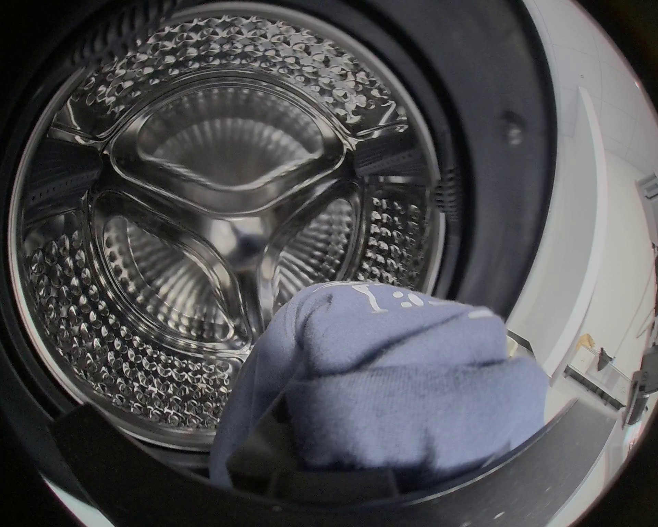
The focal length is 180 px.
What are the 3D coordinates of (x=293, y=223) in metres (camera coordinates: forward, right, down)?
(0.281, -0.058, -0.064)

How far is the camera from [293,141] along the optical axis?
9.96 inches

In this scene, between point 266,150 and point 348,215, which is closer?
point 266,150

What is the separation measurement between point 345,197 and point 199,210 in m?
0.257

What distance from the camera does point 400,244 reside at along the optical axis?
29.4cm

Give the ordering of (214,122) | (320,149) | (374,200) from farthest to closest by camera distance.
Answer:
1. (374,200)
2. (320,149)
3. (214,122)

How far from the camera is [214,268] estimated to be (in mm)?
238

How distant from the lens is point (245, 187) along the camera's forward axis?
0.226 metres

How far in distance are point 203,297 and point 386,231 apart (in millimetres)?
343

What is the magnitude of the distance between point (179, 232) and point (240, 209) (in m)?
0.095

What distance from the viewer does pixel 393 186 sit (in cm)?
28.5

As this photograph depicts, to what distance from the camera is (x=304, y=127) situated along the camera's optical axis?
0.254 m

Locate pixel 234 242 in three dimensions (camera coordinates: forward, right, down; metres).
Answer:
(0.241, -0.139, -0.031)

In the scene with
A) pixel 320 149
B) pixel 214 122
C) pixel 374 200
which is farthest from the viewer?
pixel 374 200

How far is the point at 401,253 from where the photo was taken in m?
0.292

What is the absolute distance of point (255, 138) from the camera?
21.9cm

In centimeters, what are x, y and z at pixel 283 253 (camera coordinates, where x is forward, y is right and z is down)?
(29.3, -7.5, -1.6)

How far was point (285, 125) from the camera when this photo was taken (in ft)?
0.781

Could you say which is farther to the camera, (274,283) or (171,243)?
(274,283)

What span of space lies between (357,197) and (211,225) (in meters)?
0.273

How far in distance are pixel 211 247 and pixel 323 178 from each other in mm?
216

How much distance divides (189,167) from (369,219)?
328 millimetres

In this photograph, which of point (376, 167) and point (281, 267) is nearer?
point (376, 167)
